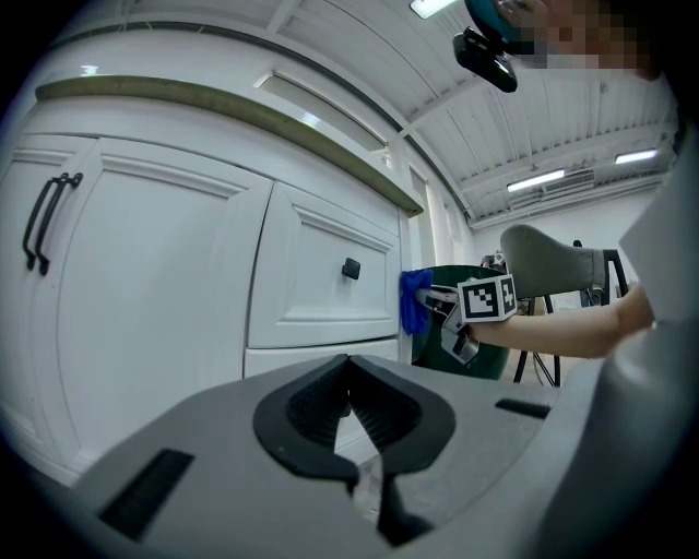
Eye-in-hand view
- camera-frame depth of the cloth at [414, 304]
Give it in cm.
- The cloth at [414, 304] sits about 33.7 centimeters away.
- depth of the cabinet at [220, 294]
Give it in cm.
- The cabinet at [220, 294] sits about 15.3 centimeters away.
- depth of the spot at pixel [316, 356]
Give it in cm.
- The spot at pixel [316, 356] sits about 20.9 centimeters away.
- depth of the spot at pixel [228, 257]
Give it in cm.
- The spot at pixel [228, 257] sits about 16.3 centimeters away.
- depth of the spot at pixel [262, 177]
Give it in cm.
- The spot at pixel [262, 177] sits about 19.4 centimeters away.
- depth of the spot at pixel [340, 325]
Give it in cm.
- The spot at pixel [340, 325] sits about 24.1 centimeters away.
